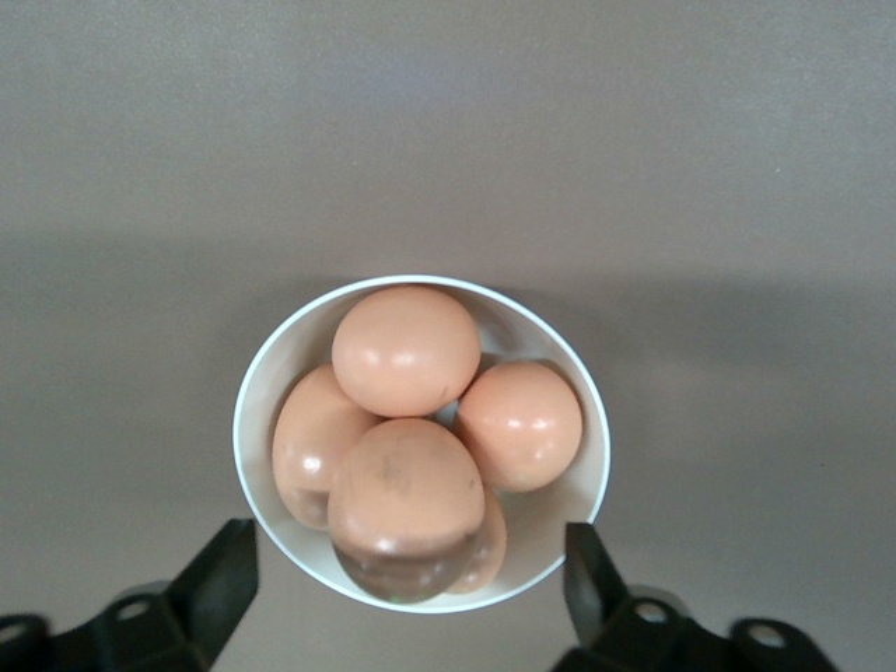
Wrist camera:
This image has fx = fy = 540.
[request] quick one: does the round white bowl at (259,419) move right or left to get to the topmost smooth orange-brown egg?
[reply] Right
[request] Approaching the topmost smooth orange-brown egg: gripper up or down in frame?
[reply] Up
